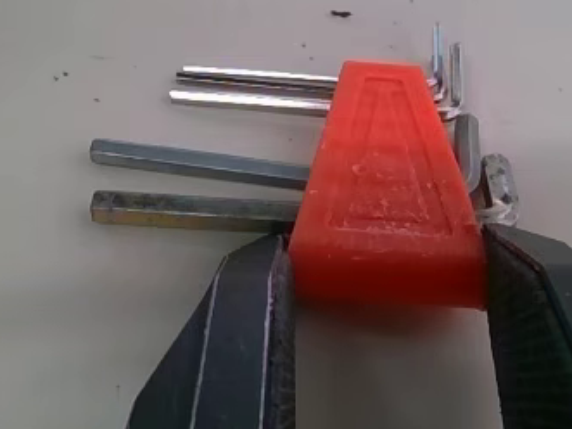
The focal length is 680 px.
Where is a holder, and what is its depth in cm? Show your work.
Pixel: (389, 187)
Endpoints: (308, 184), (465, 184)
Apparent size = 465 - 308 = 157 px
Physical size ≈ 2.3 cm
Distance from the camera = focal length · physical size / apparent size = 680 · 2.3 / 157 = 10.0 cm
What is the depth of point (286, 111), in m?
0.13
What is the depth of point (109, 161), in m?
0.12
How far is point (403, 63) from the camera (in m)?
0.13
